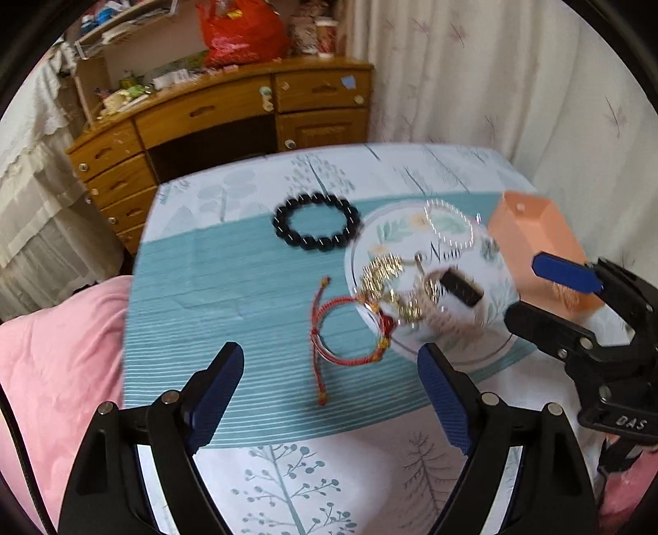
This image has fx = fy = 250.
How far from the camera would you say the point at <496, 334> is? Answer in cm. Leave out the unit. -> 20.2
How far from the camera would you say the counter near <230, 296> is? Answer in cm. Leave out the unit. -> 22.3
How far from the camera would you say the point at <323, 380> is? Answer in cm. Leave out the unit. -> 18.4
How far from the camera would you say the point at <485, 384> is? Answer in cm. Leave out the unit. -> 17.6
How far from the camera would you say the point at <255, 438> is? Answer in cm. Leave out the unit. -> 15.7
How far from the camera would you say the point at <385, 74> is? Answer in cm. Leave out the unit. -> 63.1
